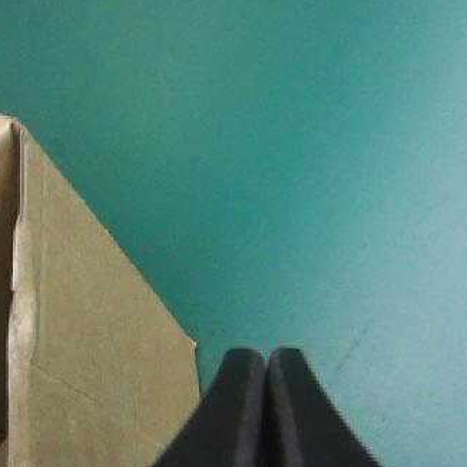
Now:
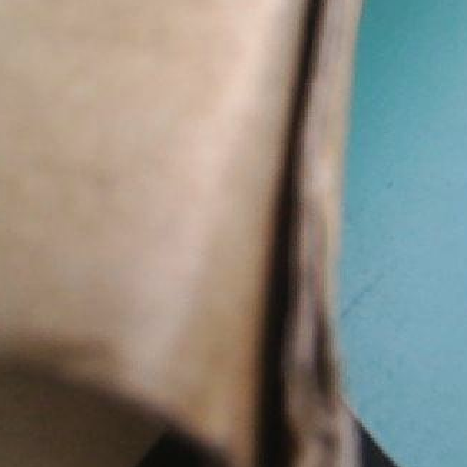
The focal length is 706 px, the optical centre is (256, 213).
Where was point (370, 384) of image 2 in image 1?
[366, 428]
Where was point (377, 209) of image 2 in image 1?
[359, 270]
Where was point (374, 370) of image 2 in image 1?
[369, 415]
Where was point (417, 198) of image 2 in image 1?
[393, 255]
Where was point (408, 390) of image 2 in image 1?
[400, 429]
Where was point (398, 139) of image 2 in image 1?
[372, 204]
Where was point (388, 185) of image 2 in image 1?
[367, 247]
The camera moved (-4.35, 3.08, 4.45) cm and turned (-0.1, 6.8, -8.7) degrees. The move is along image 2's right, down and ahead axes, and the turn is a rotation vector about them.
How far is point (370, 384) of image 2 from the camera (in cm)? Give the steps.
Match in image 1: (366, 428)
Lens distortion: small
With the camera's turn undone = (366, 428) rotated by (0.1, -6.8, 8.7) degrees = (248, 433)
Shift in x = 248 - 370 = -122 px
Pixels from centre = 248 - 256 = -8 px
Depth = (focal length * move right - pixels from centre * move ahead) / shift = (706 * (-4.35) - (-8) * 4.45) / (-122) = (-3071.1 - (-35.6)) / (-122) = -3035.5 / (-122) = 24.9 cm
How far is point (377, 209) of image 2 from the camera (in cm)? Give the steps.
Match in image 1: (359, 270)
Lens distortion: small
With the camera's turn undone = (359, 270) rotated by (0.1, -6.8, 8.7) degrees = (265, 277)
Shift in x = 265 - 377 = -112 px
Pixels from centre = 265 - 256 = 9 px
Depth = (focal length * move right - pixels from centre * move ahead) / shift = (706 * (-4.35) - 9 * 4.45) / (-112) = (-3071.1 - 40.05) / (-112) = -3111.15 / (-112) = 27.8 cm
